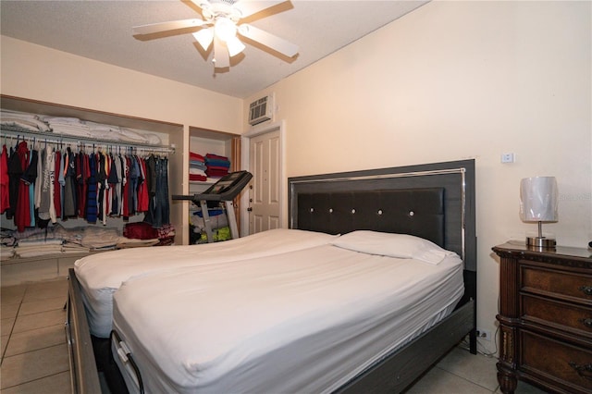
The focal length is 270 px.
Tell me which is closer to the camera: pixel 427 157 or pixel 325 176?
pixel 427 157

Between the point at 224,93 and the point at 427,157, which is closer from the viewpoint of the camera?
the point at 427,157

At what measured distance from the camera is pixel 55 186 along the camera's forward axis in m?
3.04

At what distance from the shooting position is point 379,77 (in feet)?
8.18

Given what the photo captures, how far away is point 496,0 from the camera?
181 centimetres

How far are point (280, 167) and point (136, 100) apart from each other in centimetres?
196

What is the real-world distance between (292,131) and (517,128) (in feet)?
7.46

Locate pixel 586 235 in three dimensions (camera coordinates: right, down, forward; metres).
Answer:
(1.62, 0.21, 1.50)

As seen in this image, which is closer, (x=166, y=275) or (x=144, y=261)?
(x=166, y=275)

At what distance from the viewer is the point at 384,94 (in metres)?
2.46

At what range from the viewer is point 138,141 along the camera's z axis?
3689mm

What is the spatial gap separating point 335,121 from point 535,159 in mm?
1729

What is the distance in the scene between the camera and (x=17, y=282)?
310cm

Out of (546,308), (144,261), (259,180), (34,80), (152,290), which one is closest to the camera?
(152,290)

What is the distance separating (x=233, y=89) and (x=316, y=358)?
3.76 metres

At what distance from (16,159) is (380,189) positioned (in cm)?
375

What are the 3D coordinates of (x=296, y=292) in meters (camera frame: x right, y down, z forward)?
(0.00, 0.39, 1.08)

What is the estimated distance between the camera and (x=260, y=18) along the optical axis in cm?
229

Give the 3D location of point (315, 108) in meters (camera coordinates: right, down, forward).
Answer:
(0.23, -1.03, 3.12)

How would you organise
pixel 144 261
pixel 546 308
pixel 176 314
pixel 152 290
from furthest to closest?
1. pixel 144 261
2. pixel 546 308
3. pixel 152 290
4. pixel 176 314

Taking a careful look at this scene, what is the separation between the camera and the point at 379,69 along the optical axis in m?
2.49

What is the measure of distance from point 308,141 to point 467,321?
7.58ft

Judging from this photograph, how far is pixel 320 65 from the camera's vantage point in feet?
10.0
